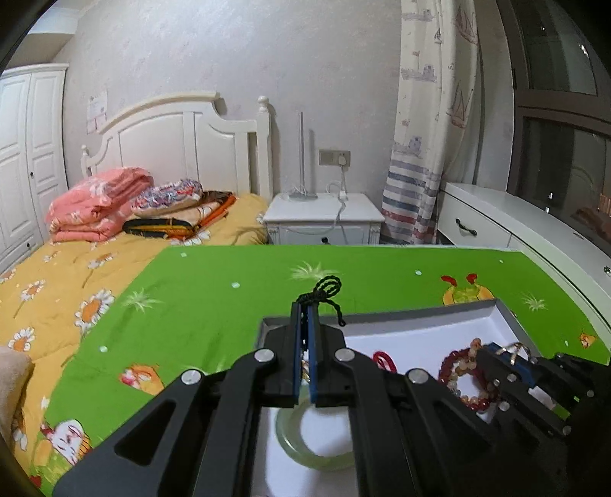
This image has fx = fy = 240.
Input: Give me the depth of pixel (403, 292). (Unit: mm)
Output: 302 mm.
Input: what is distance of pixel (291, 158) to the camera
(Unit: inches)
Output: It's 49.1 in away.
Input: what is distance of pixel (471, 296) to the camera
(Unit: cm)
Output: Approximately 27.9 cm.
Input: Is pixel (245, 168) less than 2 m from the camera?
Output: yes
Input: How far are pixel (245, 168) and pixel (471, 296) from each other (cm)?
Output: It comes to 124.3 cm.
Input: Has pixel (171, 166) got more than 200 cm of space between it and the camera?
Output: no
